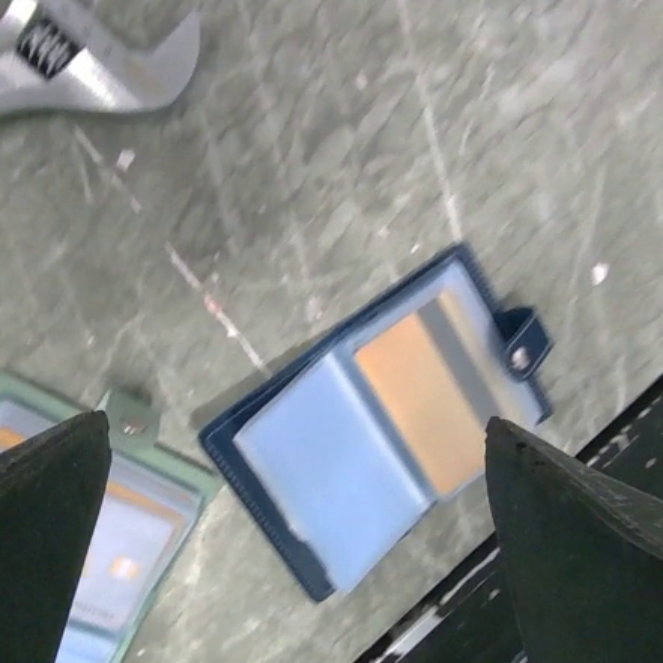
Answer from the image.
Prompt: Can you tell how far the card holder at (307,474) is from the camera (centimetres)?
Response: 28.4

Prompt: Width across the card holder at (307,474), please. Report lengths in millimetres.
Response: 101

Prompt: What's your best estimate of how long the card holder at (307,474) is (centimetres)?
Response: 16.4

